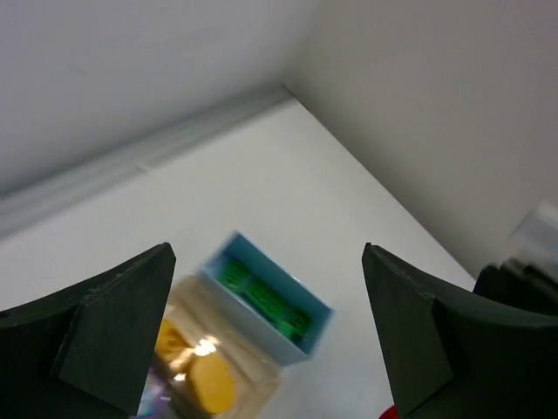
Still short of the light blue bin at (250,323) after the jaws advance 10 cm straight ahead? No.
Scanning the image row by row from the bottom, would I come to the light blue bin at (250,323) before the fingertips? Yes.
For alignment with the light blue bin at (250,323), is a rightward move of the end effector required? No.
